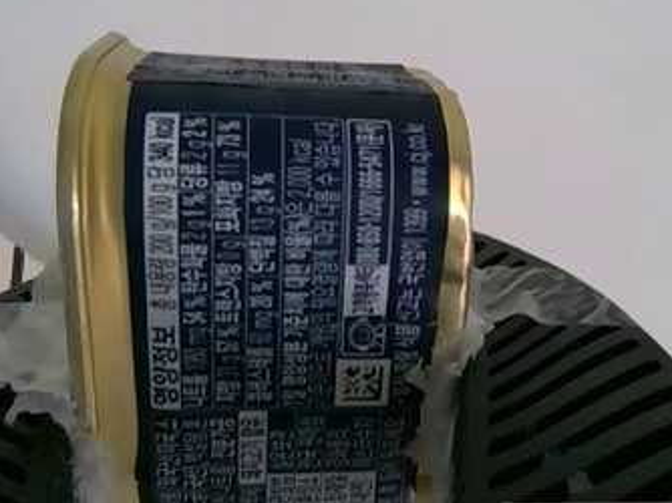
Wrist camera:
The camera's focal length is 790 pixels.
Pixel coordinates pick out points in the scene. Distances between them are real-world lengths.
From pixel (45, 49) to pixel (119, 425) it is 54.5 cm.
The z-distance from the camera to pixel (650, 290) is 90.6 cm.
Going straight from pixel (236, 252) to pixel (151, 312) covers 1.2 cm.
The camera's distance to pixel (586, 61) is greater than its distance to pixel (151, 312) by 51.9 cm.
